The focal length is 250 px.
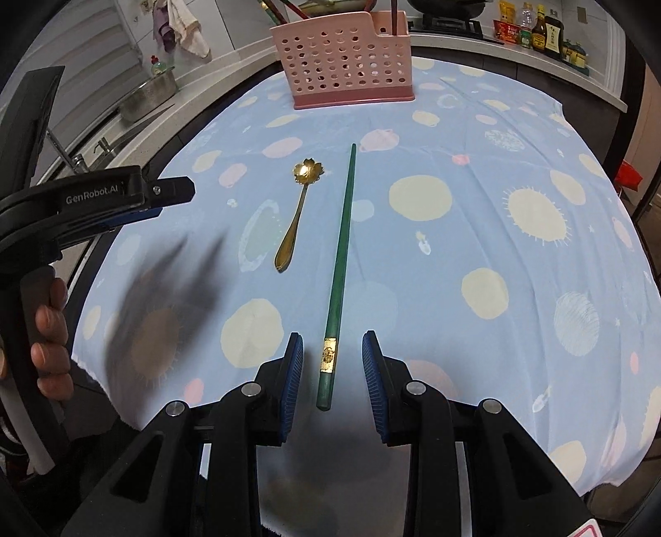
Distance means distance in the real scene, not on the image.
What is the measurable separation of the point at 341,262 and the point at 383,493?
14.2 centimetres

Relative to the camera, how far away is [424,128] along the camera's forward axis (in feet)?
0.789

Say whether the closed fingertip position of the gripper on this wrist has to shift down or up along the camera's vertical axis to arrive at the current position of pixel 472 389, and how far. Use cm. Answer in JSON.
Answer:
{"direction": "down", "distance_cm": 2.3}

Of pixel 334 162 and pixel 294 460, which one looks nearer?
pixel 294 460

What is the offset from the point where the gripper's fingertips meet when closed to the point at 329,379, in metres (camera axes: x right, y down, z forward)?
(-0.002, 0.018, 0.000)

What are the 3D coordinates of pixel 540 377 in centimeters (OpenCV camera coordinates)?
(12.0, 5.8, 10.3)

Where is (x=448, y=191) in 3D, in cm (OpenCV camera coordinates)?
(9.5, -7.1, 18.6)

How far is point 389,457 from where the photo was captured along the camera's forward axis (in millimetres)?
103

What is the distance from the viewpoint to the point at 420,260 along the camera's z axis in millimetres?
159

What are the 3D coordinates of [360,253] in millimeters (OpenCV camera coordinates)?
(19, -16, 170)

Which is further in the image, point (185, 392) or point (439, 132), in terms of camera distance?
point (439, 132)

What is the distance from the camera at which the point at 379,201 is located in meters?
0.192

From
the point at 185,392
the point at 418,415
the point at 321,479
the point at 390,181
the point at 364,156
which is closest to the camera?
the point at 418,415

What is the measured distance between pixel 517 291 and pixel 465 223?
0.205ft

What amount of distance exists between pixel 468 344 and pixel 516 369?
0.035m

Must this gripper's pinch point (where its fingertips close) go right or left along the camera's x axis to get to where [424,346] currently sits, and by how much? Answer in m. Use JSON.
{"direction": "right", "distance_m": 0.049}

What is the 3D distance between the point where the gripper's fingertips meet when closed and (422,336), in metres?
0.050

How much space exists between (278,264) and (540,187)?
9.72 inches

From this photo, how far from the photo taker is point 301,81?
29.0 centimetres

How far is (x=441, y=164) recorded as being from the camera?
204 millimetres

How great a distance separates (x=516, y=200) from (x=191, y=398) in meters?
0.291

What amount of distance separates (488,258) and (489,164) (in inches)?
4.55

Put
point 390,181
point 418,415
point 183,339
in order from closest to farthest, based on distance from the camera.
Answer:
point 418,415, point 183,339, point 390,181

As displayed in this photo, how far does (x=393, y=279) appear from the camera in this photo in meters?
0.156

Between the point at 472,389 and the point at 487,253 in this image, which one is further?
the point at 487,253

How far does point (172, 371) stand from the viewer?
0.493 feet

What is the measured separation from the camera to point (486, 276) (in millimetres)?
143
